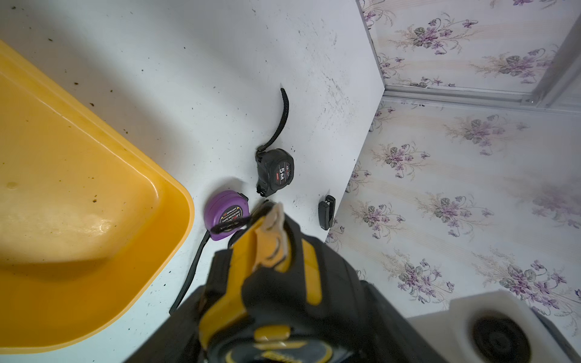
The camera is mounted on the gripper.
| the black tape measure near column 277, row 171 left or right of hand | left |
| range to the purple tape measure near column 224, row 213 from gripper tips (centimetres) | 23.0 |
| fingertips to the black tape measure near column 277, row 171 along approach axis (centimetres) | 25.6 |
